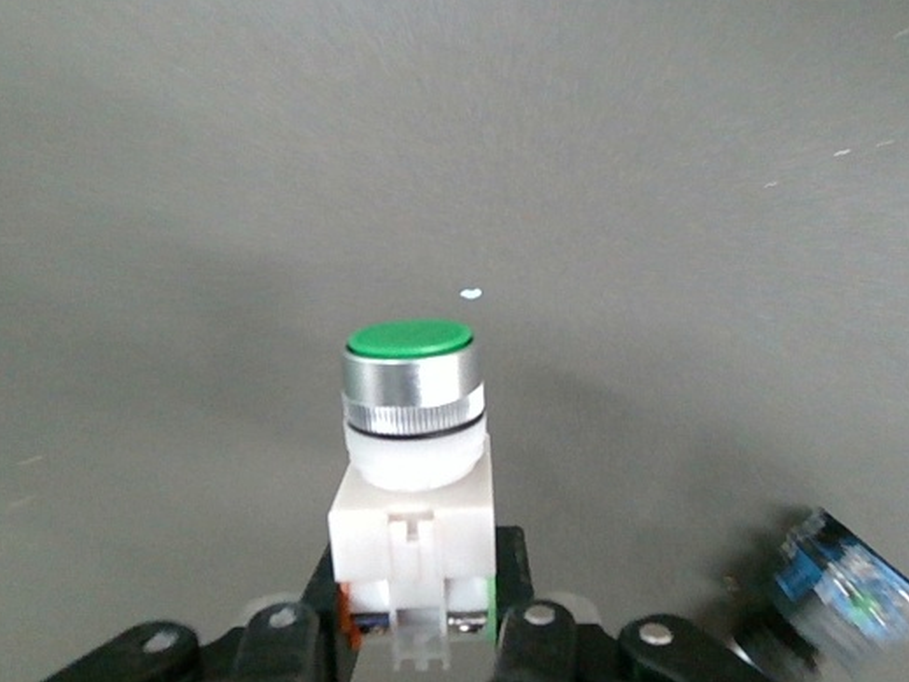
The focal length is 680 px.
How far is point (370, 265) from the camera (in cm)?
23.4
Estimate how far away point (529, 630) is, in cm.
11.4
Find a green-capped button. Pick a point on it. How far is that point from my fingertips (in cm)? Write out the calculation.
Where the fingertips would meet: at (430, 595), depth ≈ 16.4 cm
Green-capped button: at (407, 339), depth ≈ 13.3 cm
Ahead = object depth - fingertip depth = 13.3 - 16.4 = -3.1 cm
Right of the fingertips ≈ -0.3 cm
Down from the fingertips ≈ -6.2 cm
Distance = √(ahead² + right² + down²) = √((-3.1)² + (-0.3)² + (-6.2)²) = 6.9 cm
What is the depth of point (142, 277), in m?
0.235
